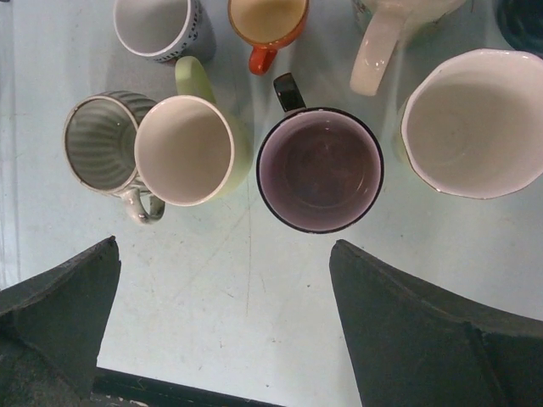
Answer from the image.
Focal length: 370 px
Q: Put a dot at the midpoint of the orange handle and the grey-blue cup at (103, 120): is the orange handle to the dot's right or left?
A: right
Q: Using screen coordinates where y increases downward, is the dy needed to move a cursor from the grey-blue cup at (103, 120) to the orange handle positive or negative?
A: negative
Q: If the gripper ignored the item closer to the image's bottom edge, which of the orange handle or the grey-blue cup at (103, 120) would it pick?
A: the orange handle
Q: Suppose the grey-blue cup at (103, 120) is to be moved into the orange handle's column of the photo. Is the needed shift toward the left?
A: no
